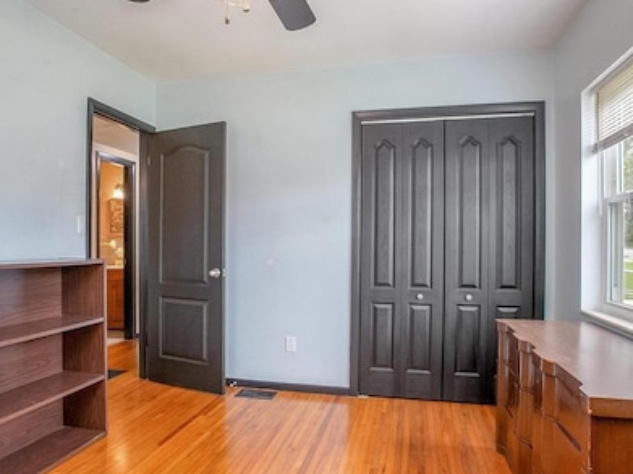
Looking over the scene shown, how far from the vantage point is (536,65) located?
3.25 meters

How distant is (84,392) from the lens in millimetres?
2529

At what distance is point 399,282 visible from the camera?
3.34 meters

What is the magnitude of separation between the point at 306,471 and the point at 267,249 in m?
1.78

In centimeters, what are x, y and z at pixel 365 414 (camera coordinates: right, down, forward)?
(32, 124, 300)

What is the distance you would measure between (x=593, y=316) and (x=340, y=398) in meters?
1.77

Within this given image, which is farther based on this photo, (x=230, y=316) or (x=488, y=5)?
(x=230, y=316)

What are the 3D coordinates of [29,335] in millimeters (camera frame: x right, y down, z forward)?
(-1402, 483, 1980)

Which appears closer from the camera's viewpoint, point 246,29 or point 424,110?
point 246,29

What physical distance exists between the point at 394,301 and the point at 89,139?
2492 millimetres

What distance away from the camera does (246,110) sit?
3.60 m

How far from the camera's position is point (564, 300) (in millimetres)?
2951

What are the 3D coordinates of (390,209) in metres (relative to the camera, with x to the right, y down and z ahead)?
(0.55, -0.20, 3.36)

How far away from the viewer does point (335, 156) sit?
3458 millimetres

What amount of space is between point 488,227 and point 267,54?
206cm

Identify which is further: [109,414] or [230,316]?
[230,316]

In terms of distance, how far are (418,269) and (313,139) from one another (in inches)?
51.6

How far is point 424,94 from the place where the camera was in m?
3.36

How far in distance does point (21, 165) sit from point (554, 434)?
287cm

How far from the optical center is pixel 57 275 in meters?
2.51

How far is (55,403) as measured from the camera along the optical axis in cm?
252
